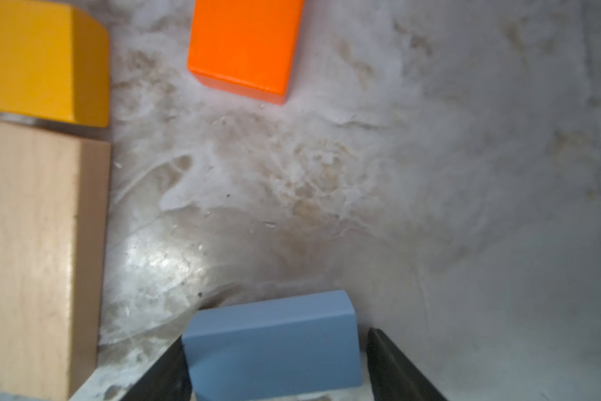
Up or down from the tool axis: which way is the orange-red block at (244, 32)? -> Up.
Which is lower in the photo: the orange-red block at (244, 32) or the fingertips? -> The fingertips.
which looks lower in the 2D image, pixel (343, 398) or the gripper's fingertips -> Pixel (343, 398).
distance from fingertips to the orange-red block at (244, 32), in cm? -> Around 10.2 centimetres.
